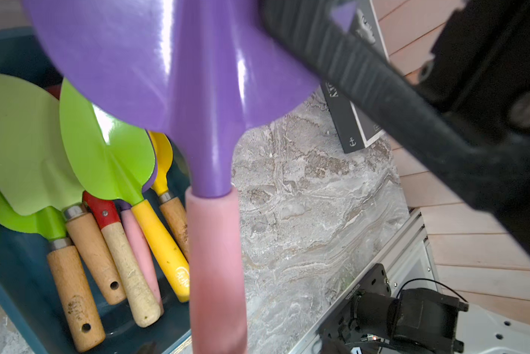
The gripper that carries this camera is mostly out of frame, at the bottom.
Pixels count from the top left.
Right now, the purple shovel located at (159, 55) is 9.3 centimetres from the gripper tips.
